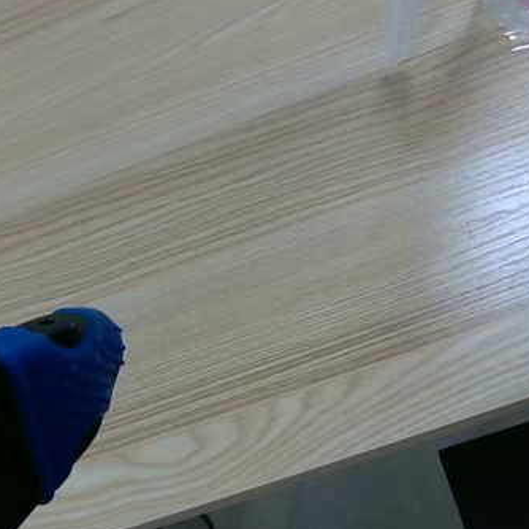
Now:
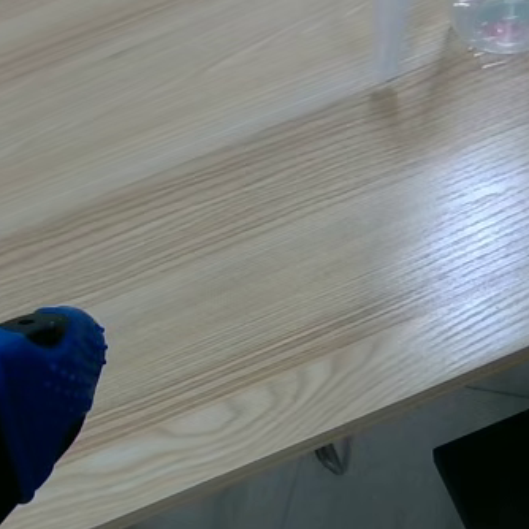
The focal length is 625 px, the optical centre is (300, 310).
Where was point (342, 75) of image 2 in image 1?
[353, 52]
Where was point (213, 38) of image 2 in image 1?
[217, 1]
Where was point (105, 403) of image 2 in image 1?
hidden
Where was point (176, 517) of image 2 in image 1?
hidden
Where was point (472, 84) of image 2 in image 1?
[498, 71]
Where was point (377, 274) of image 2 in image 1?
[365, 298]
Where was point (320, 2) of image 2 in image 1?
out of view
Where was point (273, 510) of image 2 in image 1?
hidden
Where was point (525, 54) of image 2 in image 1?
out of view
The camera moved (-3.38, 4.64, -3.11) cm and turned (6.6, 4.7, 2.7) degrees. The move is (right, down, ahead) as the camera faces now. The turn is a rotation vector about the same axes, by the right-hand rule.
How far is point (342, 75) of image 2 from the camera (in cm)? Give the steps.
Same point in image 1: (353, 52)
Lens distortion: small
Without the rotation = (353, 52) rotated by (-6.6, -4.7, -2.7) degrees = (290, 132)
Disparity in y = 132 - 75 = 57 px
Pixels from centre = 132 - 310 = -178 px
Depth = (focal length × move down - pixels from centre × move ahead) / disparity = (625 × 4.64 - (-178) × (-3.11)) / 57 = (2900 - 553.58) / 57 = 2346.42 / 57 = 41.2 cm
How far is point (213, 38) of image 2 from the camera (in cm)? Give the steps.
Same point in image 1: (217, 1)
Lens distortion: small
Without the rotation = (217, 1) rotated by (-6.6, -4.7, -2.7) degrees = (157, 88)
Disparity in x = 157 - 213 = -56 px
Pixels from centre = 157 - 300 = -143 px
Depth = (focal length × move right - pixels from centre × move ahead) / disparity = (625 × (-3.38) - (-143) × (-3.11)) / (-56) = (-2112.5 - 444.73) / (-56) = -2557.23 / (-56) = 45.7 cm
